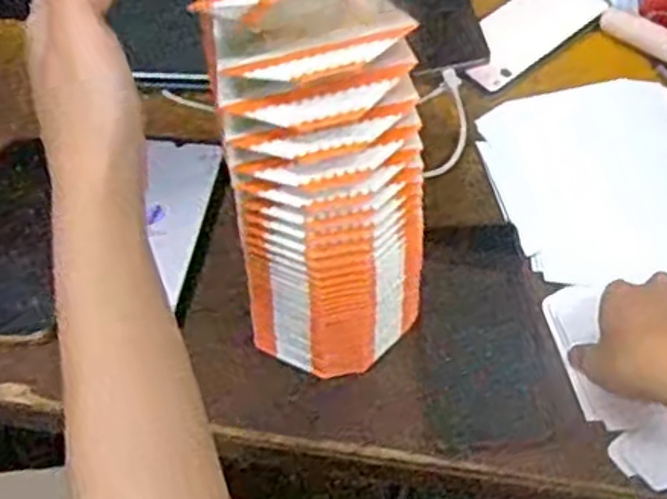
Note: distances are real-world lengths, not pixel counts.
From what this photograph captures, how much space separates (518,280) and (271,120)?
0.818ft

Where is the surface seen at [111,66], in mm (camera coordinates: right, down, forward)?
(-96, -81, 397)

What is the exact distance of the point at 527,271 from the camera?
0.629 m

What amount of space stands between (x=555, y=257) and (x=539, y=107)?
152 millimetres

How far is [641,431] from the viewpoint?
55.4 cm

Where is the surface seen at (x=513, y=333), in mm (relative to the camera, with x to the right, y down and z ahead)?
(125, 58, 608)

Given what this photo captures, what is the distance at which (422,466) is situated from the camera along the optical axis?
1.819 feet

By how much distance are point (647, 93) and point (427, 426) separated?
0.346 m

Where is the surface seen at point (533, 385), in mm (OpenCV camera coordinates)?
(132, 89, 584)

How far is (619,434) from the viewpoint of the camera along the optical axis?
21.88 inches

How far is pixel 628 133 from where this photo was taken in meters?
0.700

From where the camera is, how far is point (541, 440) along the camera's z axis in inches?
22.12

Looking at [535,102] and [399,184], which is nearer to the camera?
[399,184]

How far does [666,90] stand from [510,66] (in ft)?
0.441

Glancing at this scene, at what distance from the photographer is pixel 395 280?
55.4cm

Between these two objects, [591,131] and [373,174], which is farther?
[591,131]

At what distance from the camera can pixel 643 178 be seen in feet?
2.224

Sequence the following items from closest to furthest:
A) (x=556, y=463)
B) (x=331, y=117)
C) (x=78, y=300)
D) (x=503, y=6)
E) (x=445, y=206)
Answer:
(x=78, y=300), (x=331, y=117), (x=556, y=463), (x=445, y=206), (x=503, y=6)

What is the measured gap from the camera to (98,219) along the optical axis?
0.390 meters

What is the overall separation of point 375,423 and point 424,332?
0.245 feet

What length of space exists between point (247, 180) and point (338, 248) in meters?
0.064

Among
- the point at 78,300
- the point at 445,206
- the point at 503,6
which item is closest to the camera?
the point at 78,300

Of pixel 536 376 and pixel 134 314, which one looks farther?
pixel 536 376
